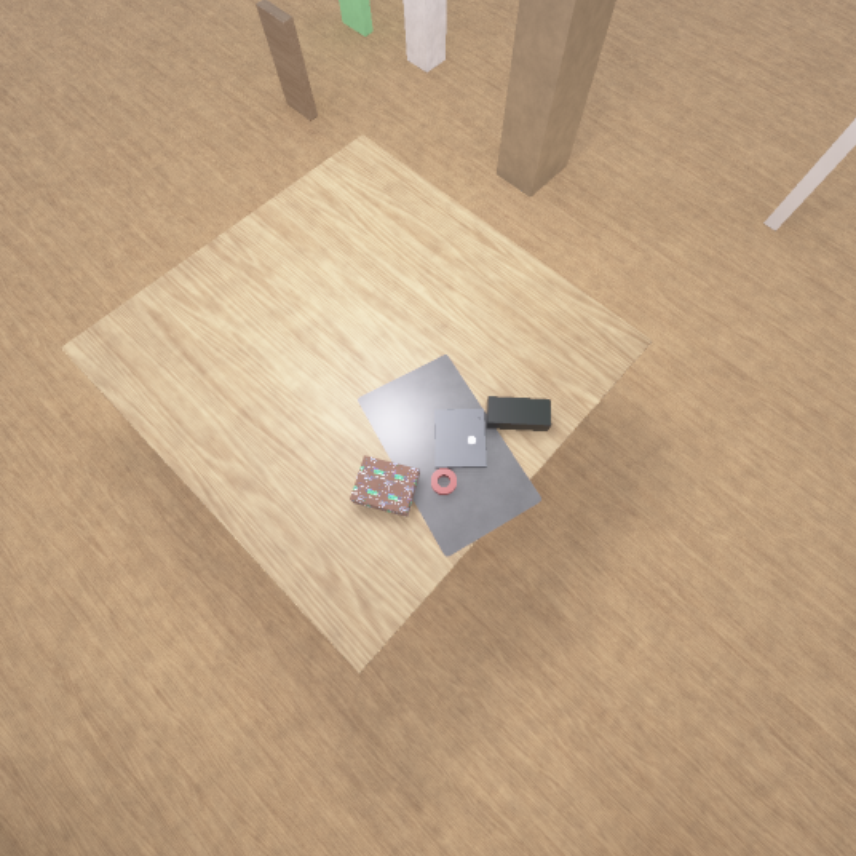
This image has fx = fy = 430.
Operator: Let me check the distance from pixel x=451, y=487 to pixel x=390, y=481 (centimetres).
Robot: 15
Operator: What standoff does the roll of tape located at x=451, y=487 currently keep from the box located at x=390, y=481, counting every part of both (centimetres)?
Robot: 3
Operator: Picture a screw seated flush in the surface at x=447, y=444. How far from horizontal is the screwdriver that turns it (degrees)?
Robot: 90
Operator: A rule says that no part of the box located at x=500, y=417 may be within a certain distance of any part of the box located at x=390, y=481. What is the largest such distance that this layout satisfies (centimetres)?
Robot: 21
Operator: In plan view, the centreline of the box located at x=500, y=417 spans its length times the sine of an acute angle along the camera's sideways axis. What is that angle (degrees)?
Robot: 82
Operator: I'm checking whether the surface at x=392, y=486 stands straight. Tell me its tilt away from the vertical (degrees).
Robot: 90
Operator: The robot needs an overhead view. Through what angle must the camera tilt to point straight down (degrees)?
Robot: 21
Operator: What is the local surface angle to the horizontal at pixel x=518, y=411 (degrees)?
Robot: 0
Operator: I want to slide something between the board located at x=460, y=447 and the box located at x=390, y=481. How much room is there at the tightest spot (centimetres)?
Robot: 4
